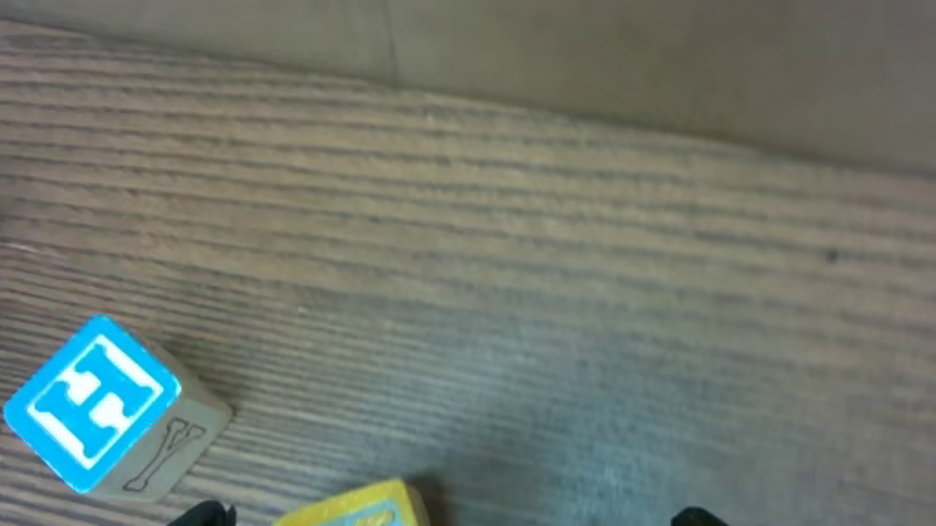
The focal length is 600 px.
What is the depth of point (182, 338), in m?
0.169
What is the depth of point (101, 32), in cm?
21.1
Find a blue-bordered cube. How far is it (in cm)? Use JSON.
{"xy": [114, 413], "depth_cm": 13.0}
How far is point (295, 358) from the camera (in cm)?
16.6
